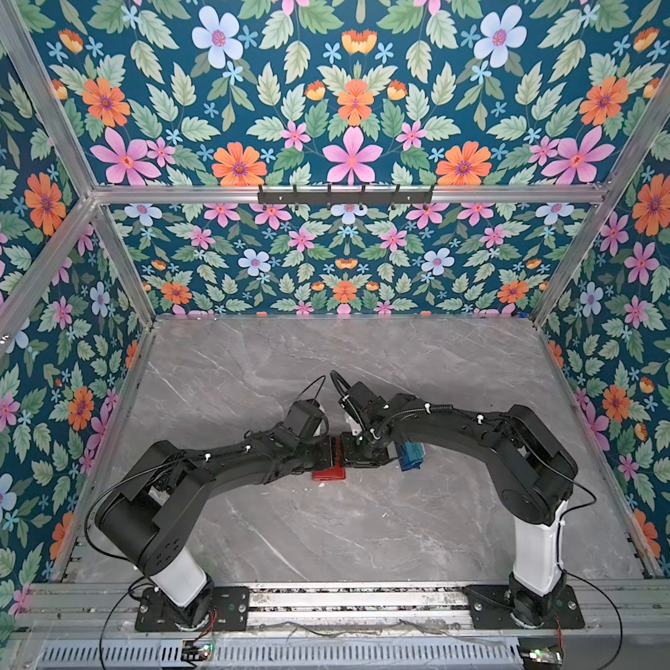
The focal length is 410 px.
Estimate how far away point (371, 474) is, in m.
0.928
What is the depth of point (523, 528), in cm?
58.1
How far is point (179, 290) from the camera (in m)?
1.198
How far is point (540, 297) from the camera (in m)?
1.210
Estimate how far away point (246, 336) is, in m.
1.193
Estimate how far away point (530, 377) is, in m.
1.090
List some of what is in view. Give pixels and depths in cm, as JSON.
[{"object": "aluminium mounting rail", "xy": [290, 610], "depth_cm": 76.9}]
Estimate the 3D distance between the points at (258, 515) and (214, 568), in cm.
12.9
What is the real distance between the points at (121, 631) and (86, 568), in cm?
15.1
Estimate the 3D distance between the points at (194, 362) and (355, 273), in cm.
51.7
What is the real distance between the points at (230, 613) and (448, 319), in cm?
93.4
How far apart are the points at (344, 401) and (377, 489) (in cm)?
25.8
